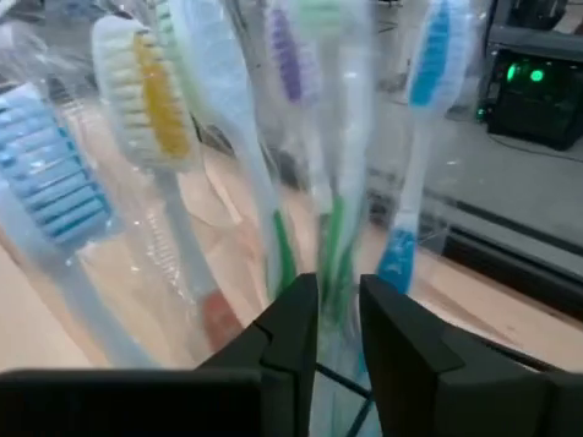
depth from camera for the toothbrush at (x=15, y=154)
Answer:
6.2 centimeters
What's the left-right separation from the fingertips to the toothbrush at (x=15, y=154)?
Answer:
5.5 centimeters to the left
